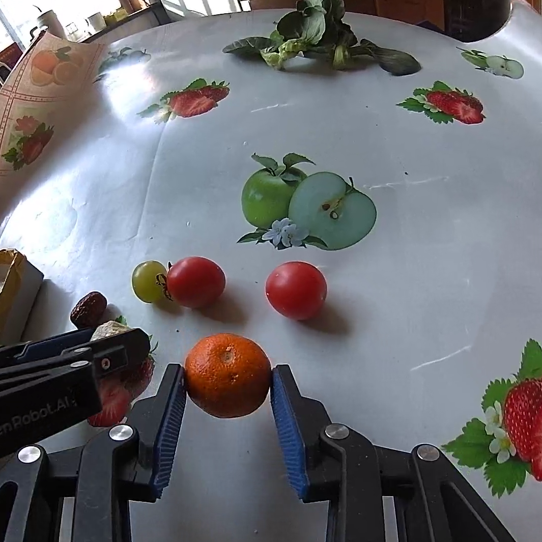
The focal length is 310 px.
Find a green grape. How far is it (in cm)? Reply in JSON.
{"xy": [148, 289], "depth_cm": 19.1}
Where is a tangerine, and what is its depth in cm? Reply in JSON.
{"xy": [227, 372], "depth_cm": 11.3}
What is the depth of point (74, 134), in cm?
32.3
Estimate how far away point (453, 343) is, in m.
0.127
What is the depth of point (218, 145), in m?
0.238
